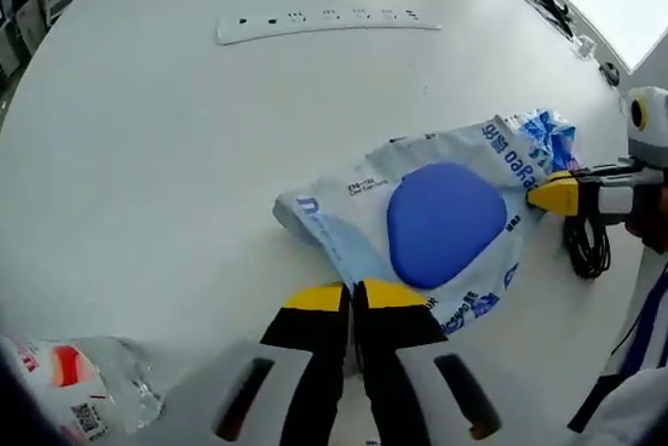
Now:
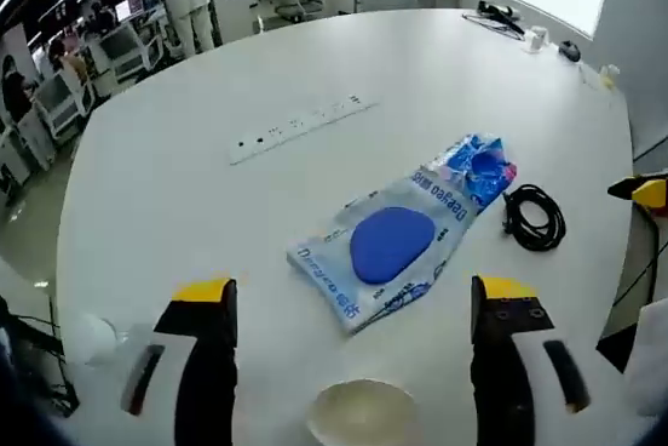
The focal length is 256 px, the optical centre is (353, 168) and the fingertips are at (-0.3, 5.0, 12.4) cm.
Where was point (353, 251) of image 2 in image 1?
[393, 222]
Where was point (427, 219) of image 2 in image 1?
[497, 196]
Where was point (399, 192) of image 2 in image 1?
[465, 144]
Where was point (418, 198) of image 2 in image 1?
[488, 160]
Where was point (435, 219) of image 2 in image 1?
[506, 199]
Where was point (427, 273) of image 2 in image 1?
[495, 278]
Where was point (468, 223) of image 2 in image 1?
[538, 217]
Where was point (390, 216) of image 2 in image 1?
[450, 176]
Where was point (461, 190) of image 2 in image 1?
[544, 169]
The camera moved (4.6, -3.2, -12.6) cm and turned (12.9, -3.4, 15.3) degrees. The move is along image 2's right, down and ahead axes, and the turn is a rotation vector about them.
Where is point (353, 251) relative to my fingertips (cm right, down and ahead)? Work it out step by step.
Match in image 1: (393, 222)
Lens distortion: small
Without the rotation = (393, 222) rotated by (-12.9, 3.4, -15.3) degrees = (434, 271)
Disparity in x = 434 - 353 = 81 px
Pixels from centre = 434 - 353 = 81 px
Depth = (focal length * move right - pixels from centre * move ahead) / disparity = (256 * 4.6 - 81 * (-12.6)) / 81 = (1177.6 - (-1020.6)) / 81 = 2198.2 / 81 = 27.1 cm
Right of the camera: about 0.0 cm
Down from the camera: about 9.2 cm
From the fingertips = (right, down, depth) - fingertips = (0.0, 9.2, 27.1) - (-0.3, 5.0, 12.4) = (0.3, 4.2, 14.7) cm
Between the fingers? no
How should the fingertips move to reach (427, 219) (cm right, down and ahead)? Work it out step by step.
Match in image 1: (497, 196)
Lens distortion: too large to triangulate
Estimated depth: about 29.7 cm
Right of the camera: about 9.0 cm
Down from the camera: about 6.3 cm
From the fingertips = (right, down, depth) - fingertips = (9.0, 6.3, 29.7) - (-0.3, 5.0, 12.4) = (9.3, 1.3, 17.3) cm
Between the fingers? no
